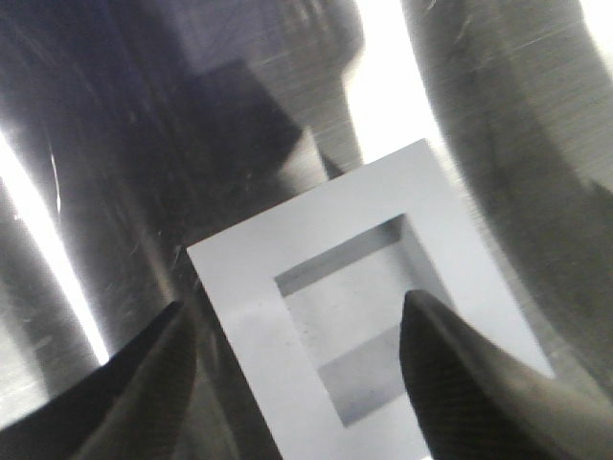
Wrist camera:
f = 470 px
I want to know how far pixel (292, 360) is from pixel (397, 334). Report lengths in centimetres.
4.0
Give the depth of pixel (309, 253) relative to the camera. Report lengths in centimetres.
14.6
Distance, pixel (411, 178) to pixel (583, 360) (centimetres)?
15.3
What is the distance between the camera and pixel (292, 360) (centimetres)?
14.0
